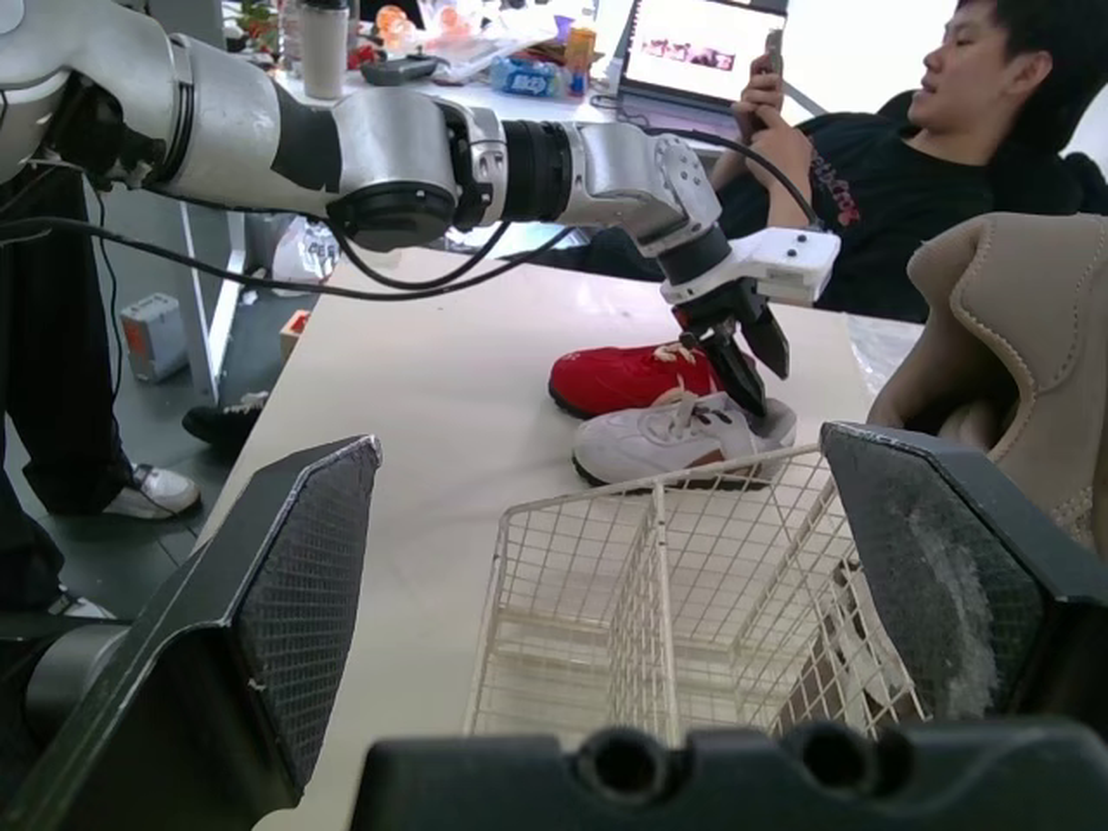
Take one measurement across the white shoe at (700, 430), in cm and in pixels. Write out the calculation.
Physical span ~ 16.0 cm
Edge pixels: (573, 456), (794, 412)
Apparent span = sqrt((794 - 573)**2 + (456 - 412)**2) = 225 px
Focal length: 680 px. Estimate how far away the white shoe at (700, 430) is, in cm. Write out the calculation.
Depth = focal length * physical span / apparent span = 680 * 16.0 / 225 = 48.4 cm
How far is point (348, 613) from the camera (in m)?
0.088
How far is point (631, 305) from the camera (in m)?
0.679
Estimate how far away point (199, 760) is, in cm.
6.1
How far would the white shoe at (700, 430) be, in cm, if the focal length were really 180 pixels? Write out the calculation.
Depth = focal length * physical span / apparent span = 180 * 16.0 / 225 = 12.8 cm
